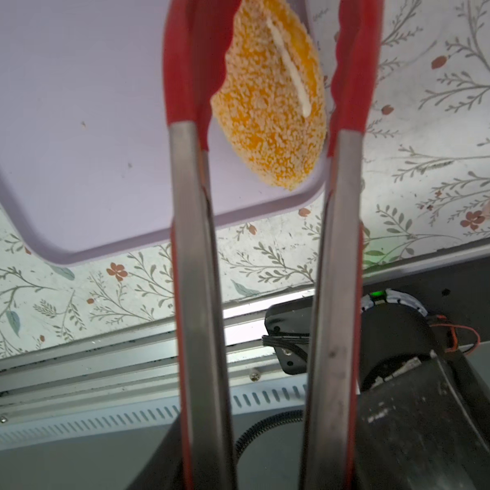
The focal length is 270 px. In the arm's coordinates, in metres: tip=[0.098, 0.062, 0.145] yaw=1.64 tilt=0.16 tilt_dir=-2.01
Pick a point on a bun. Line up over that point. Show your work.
Bun: at (270, 97)
Spot straight below the gripper: (290, 235)
Offset right in the picture ≈ -0.009 m
Offset up in the picture ≈ 0.092 m
Picture right, in the arm's axes = (cos(yaw), sin(yaw)) = (cos(1.64), sin(1.64)) = (-0.069, 0.998)
Picture up, in the arm's axes = (-sin(yaw), cos(yaw)) = (-0.998, -0.069)
Move = offset right * picture right + offset up * picture up = -0.009 * (-0.069, 0.998) + 0.092 * (-0.998, -0.069) = (-0.091, -0.015) m
New position = tip + move = (0.098, 0.062) + (-0.091, -0.015) = (0.007, 0.047) m
Length of the move = sqrt((-0.091)^2 + (-0.015)^2) = 0.092 m
Already lined up (within 0.02 m)? 0.092 >= 0.02, so no
